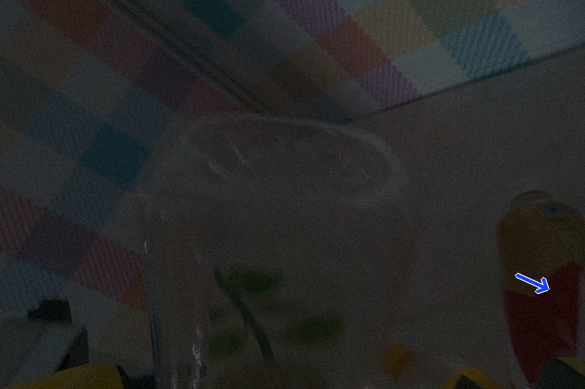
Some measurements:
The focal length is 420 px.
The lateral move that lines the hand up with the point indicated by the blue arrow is 14.6 cm to the right.
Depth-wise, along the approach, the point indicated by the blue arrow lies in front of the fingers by 16.1 cm.
